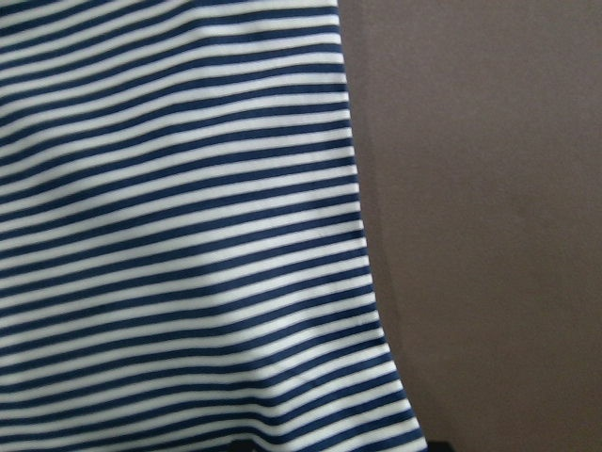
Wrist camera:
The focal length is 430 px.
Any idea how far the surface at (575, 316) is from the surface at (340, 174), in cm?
9.8
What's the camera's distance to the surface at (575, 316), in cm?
15.4
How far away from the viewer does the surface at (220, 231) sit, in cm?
13.5
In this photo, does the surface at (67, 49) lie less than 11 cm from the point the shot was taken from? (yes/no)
no
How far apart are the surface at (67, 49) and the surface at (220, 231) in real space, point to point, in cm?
8.0
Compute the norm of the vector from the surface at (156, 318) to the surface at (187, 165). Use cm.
4.9
